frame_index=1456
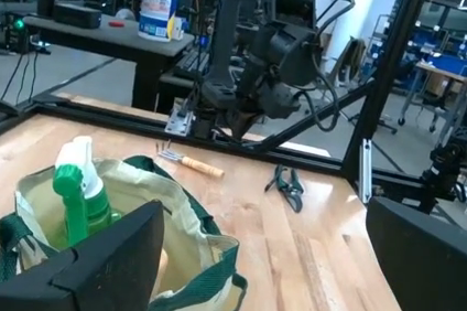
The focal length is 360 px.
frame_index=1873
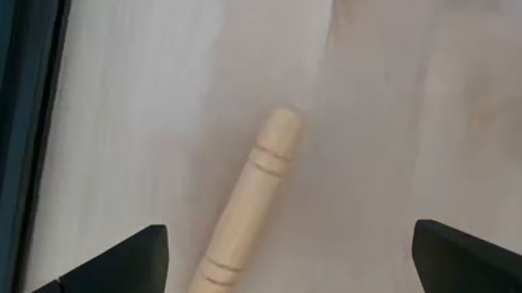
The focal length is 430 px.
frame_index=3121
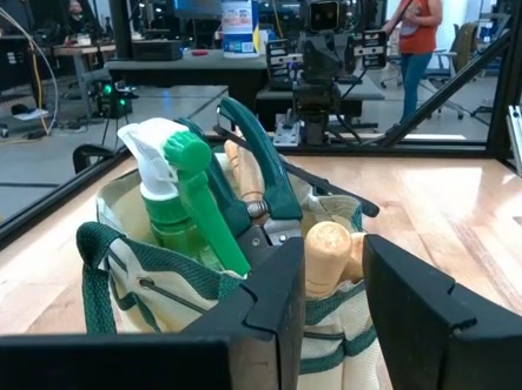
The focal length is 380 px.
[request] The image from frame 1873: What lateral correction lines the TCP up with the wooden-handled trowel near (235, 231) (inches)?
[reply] left 0.6 in
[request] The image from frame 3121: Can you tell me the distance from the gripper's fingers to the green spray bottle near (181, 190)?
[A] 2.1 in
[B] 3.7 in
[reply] B
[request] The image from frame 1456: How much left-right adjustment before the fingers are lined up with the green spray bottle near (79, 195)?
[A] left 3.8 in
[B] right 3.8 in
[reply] A
